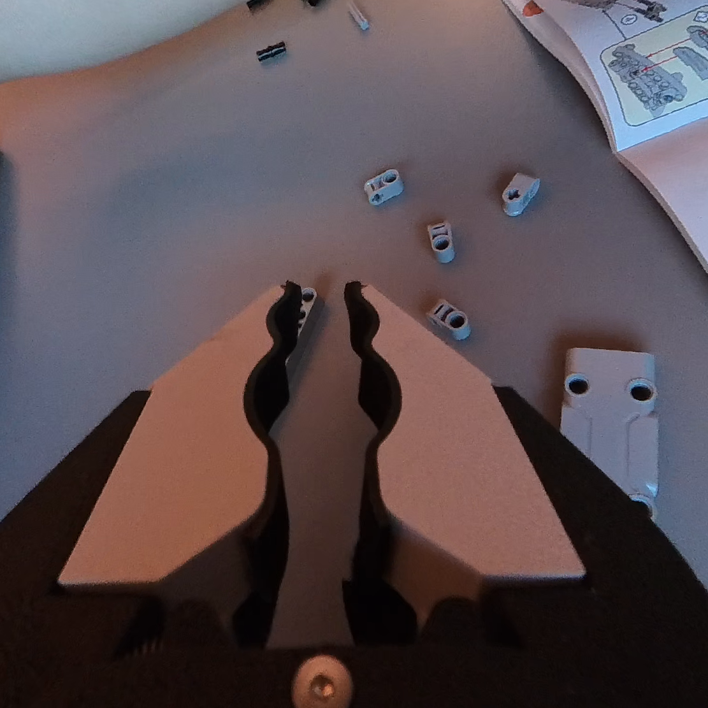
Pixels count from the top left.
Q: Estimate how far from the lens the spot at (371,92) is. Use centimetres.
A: 23.9 centimetres.
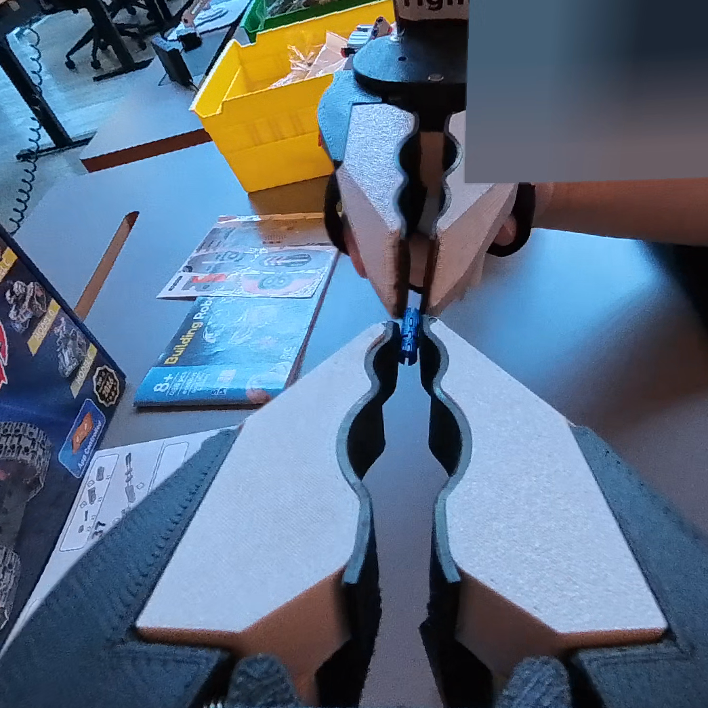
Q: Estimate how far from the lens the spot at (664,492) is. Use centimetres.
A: 26.5 centimetres.
